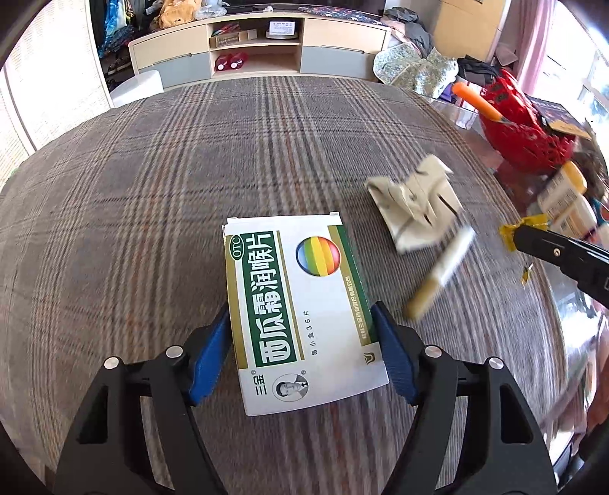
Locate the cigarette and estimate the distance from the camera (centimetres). x=442, y=274, 13.9 cm
